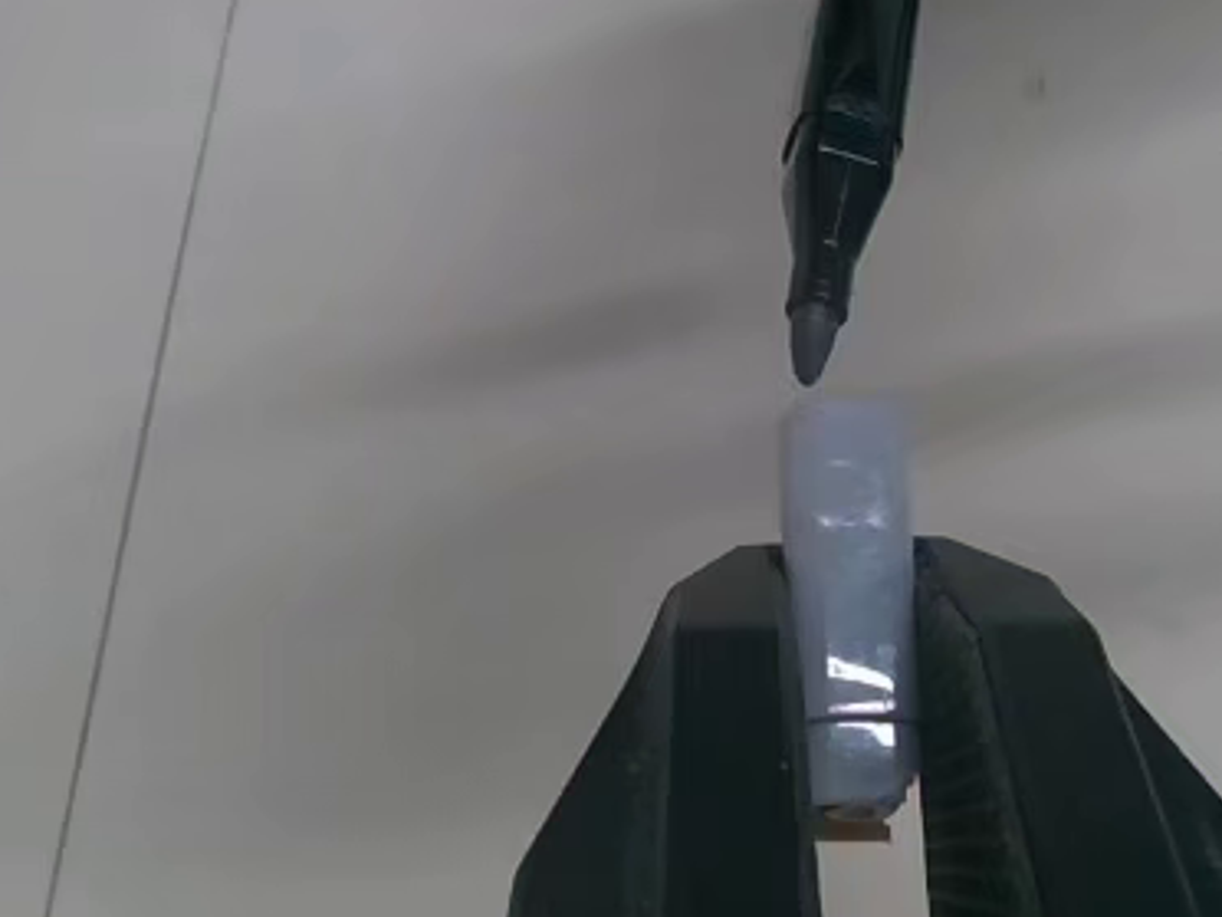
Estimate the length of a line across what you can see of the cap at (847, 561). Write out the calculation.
Real size ≈ 3.2 cm
Edges: (847, 399), (847, 823)
Size in the image = 823 - 399 = 424 px
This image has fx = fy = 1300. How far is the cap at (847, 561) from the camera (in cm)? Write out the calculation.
Depth = focal length × real size / size in the image = 1300 × 3.2 / 424 = 9.8 cm
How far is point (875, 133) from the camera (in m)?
0.119
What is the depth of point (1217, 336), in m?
0.219
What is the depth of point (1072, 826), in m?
0.066
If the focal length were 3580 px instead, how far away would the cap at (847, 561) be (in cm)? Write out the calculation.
Depth = focal length × real size / size in the image = 3580 × 3.2 / 424 = 27.0 cm
